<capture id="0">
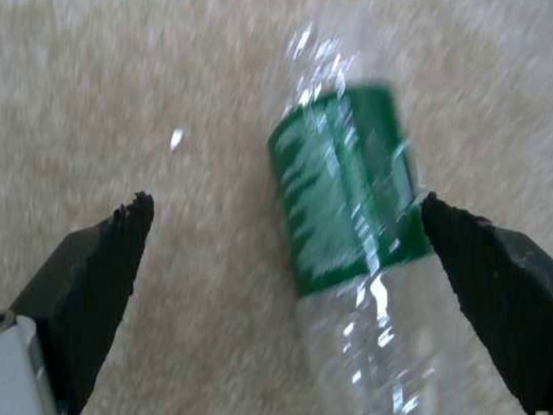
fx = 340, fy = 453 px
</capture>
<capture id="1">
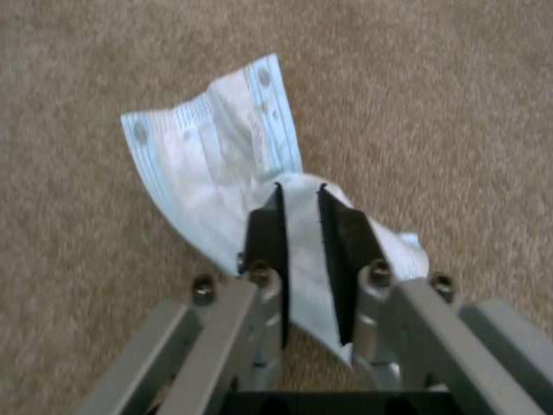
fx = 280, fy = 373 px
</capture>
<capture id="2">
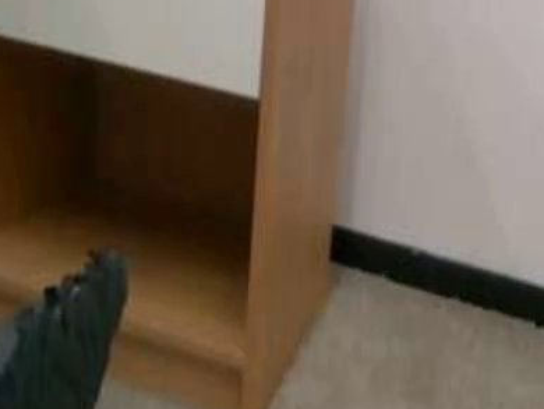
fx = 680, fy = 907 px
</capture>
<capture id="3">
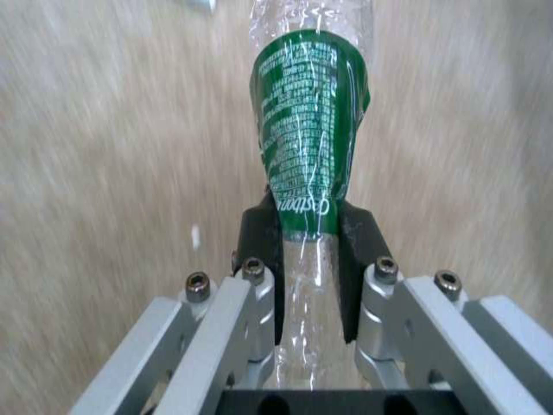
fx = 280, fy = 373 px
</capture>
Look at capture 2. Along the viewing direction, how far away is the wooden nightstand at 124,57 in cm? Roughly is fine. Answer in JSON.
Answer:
{"estimate_cm": 68}
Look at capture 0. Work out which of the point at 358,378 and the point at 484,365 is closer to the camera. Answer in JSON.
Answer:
{"estimate": "point at 358,378"}
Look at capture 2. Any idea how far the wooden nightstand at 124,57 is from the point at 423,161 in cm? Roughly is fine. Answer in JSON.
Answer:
{"estimate_cm": 49}
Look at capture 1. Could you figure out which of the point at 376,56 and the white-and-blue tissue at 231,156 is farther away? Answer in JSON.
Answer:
{"estimate": "point at 376,56"}
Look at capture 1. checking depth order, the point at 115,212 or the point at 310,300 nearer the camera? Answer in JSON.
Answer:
{"estimate": "point at 310,300"}
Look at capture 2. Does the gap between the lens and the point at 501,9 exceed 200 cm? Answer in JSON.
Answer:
{"estimate": false}
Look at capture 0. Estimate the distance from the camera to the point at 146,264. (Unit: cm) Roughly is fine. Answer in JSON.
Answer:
{"estimate_cm": 15}
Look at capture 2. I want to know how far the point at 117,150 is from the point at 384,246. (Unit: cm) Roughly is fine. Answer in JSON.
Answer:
{"estimate_cm": 42}
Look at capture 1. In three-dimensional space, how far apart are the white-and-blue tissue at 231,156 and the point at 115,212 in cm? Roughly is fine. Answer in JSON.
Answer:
{"estimate_cm": 7}
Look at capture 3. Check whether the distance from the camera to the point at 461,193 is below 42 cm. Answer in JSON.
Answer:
{"estimate": true}
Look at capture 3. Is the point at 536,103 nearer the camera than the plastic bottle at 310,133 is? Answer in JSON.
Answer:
{"estimate": false}
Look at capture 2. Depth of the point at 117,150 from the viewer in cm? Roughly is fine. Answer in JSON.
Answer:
{"estimate_cm": 107}
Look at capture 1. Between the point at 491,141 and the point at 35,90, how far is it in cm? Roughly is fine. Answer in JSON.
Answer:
{"estimate_cm": 31}
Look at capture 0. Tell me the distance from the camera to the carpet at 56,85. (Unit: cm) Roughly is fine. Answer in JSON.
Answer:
{"estimate_cm": 16}
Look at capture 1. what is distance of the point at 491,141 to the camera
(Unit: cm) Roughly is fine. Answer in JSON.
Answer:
{"estimate_cm": 21}
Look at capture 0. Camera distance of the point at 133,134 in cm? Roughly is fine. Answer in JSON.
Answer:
{"estimate_cm": 17}
